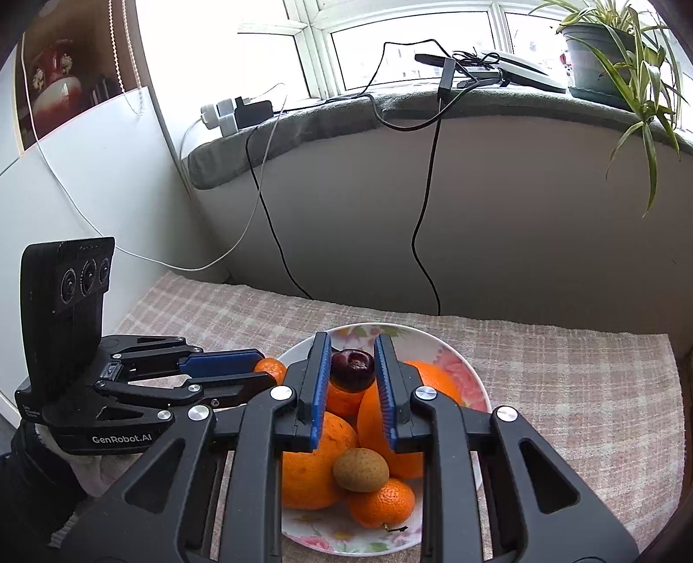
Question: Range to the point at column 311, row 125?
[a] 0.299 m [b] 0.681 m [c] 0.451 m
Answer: a

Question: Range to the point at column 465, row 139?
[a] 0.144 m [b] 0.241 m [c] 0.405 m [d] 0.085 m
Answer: b

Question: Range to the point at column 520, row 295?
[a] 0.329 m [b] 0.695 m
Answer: a

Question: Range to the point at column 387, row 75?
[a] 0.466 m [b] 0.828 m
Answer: b

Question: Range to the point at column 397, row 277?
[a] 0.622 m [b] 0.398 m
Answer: b

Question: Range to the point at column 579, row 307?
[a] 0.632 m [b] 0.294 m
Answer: b

